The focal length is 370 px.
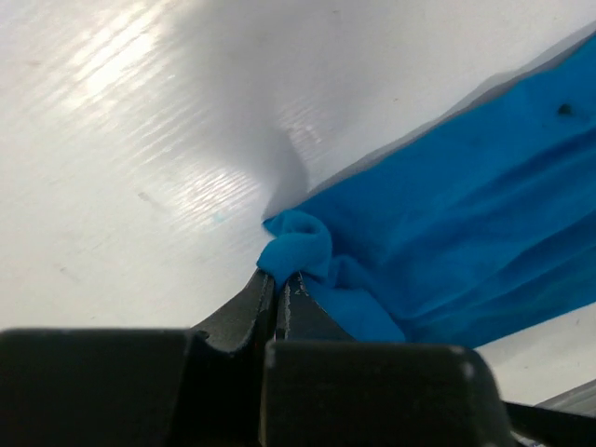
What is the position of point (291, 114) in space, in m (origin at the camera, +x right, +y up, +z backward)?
(-0.002, 0.050, -0.163)

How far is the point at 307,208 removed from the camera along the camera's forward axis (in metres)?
0.187

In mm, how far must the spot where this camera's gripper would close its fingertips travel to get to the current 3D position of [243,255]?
59

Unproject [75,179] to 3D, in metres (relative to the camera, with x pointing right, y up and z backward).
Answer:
(-0.101, 0.021, -0.165)

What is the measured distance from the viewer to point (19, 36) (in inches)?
5.20

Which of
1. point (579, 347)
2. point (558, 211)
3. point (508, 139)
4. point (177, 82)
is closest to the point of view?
point (177, 82)

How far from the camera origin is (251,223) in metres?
0.192

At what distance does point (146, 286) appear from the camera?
0.673ft

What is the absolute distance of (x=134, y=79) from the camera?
146 millimetres

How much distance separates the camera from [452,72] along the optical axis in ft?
0.534

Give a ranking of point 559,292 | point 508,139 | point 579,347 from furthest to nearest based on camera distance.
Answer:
point 579,347
point 559,292
point 508,139

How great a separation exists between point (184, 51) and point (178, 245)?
9.5 centimetres

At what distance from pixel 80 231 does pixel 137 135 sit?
2.40 inches

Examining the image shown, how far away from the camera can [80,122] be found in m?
0.152

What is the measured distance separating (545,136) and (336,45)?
0.106 m

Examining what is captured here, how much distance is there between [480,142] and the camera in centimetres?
17.1

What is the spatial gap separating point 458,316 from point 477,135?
130 millimetres

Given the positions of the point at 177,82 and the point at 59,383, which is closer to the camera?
the point at 59,383

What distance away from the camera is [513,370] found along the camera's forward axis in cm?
31.5

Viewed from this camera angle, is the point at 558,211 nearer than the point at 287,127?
No

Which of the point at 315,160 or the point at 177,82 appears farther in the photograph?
the point at 315,160

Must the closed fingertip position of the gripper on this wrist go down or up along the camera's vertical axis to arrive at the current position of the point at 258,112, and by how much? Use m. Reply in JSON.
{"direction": "up", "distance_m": 0.068}

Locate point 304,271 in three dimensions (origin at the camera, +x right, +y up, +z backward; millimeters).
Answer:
(3, -19, -153)

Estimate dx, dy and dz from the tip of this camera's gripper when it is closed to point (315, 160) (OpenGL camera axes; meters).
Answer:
(0.015, 0.049, -0.028)

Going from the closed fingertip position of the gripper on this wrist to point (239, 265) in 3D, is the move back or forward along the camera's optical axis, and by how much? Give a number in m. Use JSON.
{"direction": "forward", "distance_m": 0.057}

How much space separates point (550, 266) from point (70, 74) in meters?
0.269

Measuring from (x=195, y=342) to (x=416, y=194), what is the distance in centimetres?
16.3
